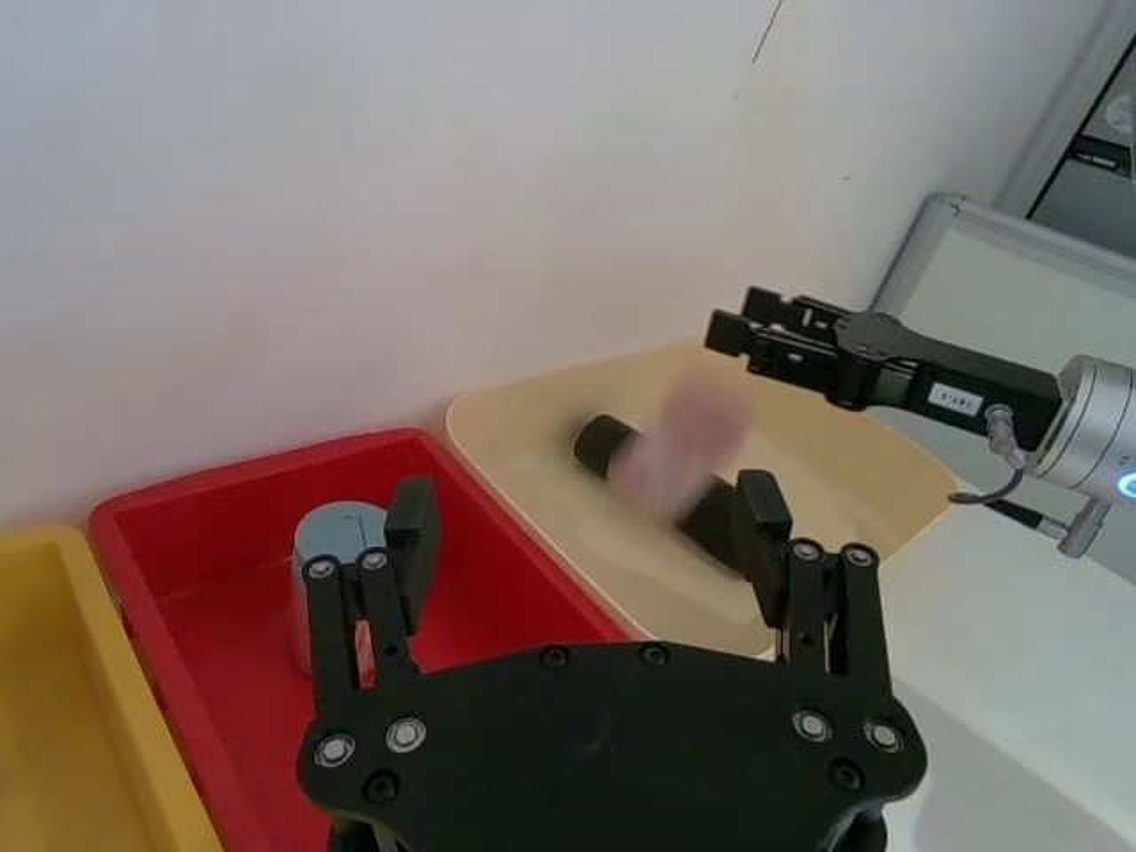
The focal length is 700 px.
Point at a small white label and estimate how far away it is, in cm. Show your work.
Location: (955, 398)
Edge pixels: (931, 391), (980, 408)
Apparent span = √((980 − 931)² + (408 − 391)²) = 52 px
True span ≈ 2.3 cm
Distance from the camera = focal length × true span ÷ apparent span = 700 × 2.3 ÷ 52 = 31.0 cm
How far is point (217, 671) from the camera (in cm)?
34.2
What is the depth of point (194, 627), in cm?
35.9
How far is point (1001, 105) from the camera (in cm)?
76.3
